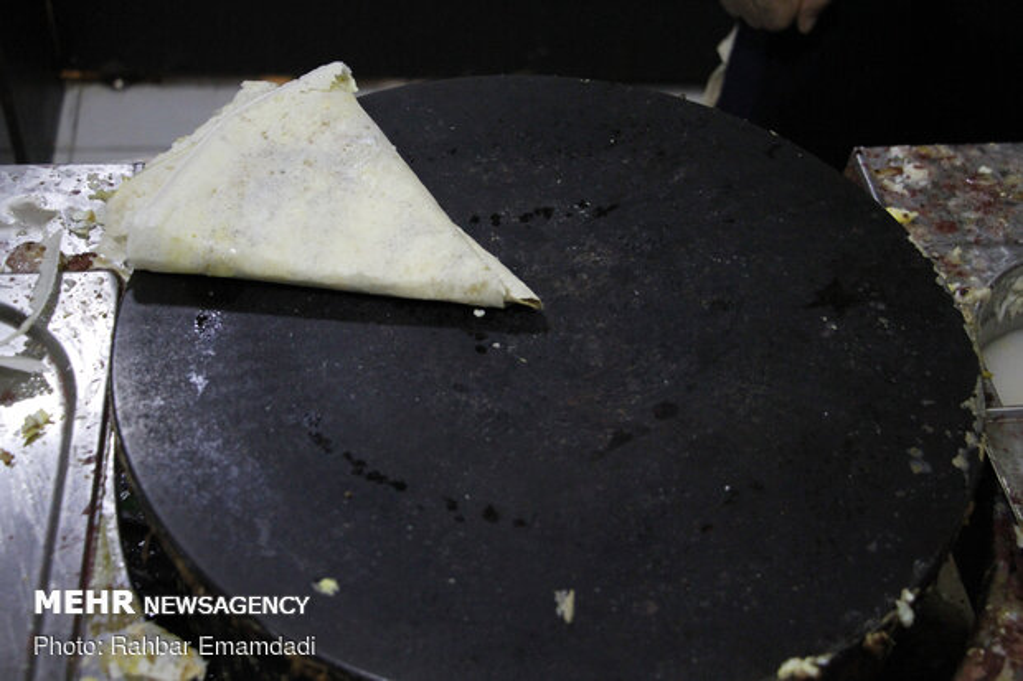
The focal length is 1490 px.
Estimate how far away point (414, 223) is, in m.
0.734
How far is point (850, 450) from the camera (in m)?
0.689
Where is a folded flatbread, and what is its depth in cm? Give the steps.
Pixel: (302, 205)
Opposite edges: (131, 178), (537, 297)
Apparent size = √((537 - 131)² + (297 - 178)²) = 423 px
Physical size ≈ 21.0 cm
Depth = focal length · physical size / apparent size = 1490 · 21.0 / 423 = 74.0 cm
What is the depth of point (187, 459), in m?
0.672
